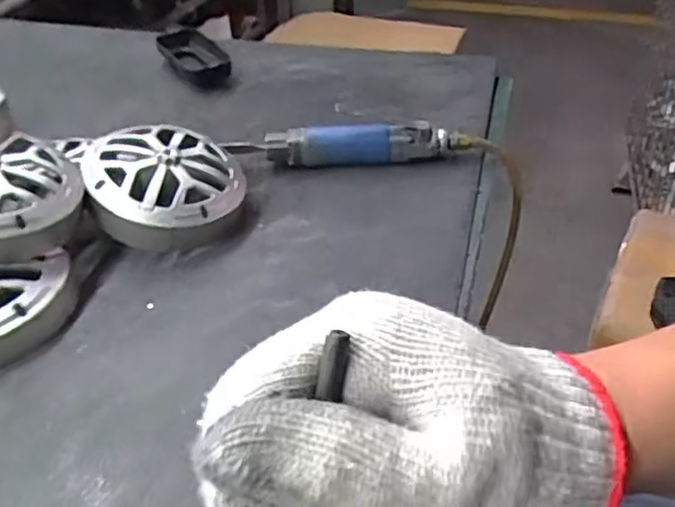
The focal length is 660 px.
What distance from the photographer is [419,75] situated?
2.280ft

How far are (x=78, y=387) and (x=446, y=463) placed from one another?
11.45 inches

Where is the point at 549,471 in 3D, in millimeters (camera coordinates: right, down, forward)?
(61, 63, 190)

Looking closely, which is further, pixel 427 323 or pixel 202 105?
pixel 202 105

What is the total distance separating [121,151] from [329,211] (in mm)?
162

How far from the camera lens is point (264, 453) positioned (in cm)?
16.1

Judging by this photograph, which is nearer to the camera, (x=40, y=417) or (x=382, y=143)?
(x=40, y=417)

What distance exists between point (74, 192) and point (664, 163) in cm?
133.6

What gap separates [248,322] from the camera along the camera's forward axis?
1.438 ft

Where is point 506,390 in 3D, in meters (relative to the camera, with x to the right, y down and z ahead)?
(0.048, 0.039, 0.187)

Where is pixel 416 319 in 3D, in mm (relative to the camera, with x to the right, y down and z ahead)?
(23, 19, 192)

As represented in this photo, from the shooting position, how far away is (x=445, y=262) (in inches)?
19.40

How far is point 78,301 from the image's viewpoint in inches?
17.96

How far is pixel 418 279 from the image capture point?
481 millimetres

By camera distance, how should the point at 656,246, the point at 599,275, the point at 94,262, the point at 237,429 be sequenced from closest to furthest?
the point at 237,429 → the point at 94,262 → the point at 656,246 → the point at 599,275

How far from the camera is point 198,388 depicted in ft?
1.29

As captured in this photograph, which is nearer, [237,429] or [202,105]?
[237,429]

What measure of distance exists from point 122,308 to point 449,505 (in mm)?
326

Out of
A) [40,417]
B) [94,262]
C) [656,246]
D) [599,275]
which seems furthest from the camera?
[599,275]

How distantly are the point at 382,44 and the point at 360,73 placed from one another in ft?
4.46

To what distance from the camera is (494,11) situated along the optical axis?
101.28 inches

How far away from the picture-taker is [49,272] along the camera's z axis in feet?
1.43

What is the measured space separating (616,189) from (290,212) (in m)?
1.47
